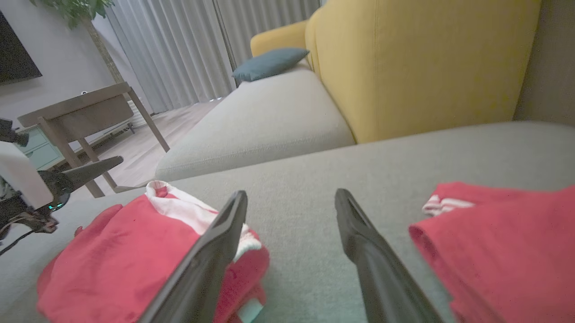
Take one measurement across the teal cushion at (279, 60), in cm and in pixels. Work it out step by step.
True size ≈ 57.5 cm
Edges: (235, 78), (306, 49)
Size in pixels = sqrt((306 - 235)^2 + (78 - 49)^2) = 77 px
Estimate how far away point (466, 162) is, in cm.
24.8
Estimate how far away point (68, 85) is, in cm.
237.8
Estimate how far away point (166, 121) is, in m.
2.950
